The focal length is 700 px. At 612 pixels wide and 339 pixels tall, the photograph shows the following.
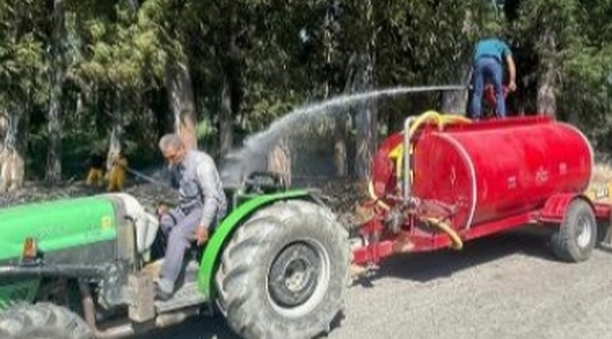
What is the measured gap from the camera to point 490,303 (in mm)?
6514

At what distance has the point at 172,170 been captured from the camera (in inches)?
225

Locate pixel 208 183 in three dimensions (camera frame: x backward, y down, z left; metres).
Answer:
(-5.40, 0.11, 0.73)

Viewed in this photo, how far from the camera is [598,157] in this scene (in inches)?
799

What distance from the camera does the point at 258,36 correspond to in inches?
548

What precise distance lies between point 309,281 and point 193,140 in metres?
7.12

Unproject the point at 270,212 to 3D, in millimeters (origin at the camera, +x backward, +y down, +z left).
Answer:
(-5559, 341, 275)

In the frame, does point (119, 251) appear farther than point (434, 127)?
No

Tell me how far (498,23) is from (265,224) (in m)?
9.94

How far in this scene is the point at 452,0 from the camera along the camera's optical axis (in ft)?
39.2

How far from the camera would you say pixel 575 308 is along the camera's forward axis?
6265 millimetres

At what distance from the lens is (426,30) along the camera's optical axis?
41.4 feet

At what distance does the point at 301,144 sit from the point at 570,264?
10056mm

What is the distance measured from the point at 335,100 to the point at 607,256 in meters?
7.07

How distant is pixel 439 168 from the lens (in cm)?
735

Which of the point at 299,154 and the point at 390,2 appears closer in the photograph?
the point at 390,2

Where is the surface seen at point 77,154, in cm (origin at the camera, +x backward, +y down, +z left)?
(-3190, -65, 991)

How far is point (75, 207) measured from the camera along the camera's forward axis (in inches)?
196

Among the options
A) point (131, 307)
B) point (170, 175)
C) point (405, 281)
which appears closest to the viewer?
point (131, 307)

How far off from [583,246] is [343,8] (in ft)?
22.3

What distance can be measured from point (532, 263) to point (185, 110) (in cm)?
678

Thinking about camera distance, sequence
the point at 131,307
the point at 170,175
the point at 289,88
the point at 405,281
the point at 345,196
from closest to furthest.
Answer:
the point at 131,307 → the point at 170,175 → the point at 405,281 → the point at 345,196 → the point at 289,88

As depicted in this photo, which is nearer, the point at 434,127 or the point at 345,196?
the point at 434,127
